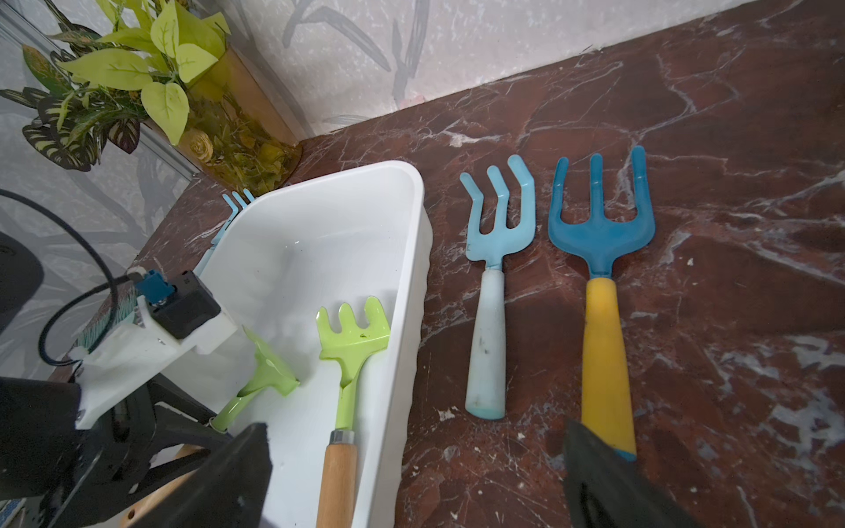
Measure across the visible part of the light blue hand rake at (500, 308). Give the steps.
Actual size ≈ 20.2 cm
Opposite edges: (497, 167), (503, 417)
Size in the image = √((503 − 497)² + (417 − 167)²) = 250 px
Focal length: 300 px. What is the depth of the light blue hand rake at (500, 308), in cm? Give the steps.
Depth = focal length × actual size ÷ size in the image = 300 × 20.2 ÷ 250 = 24.2 cm
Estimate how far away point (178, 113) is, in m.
0.32
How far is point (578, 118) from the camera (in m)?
0.31
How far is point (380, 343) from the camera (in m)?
0.26
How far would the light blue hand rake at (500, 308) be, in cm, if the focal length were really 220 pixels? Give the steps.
Depth = focal length × actual size ÷ size in the image = 220 × 20.2 ÷ 250 = 17.8 cm
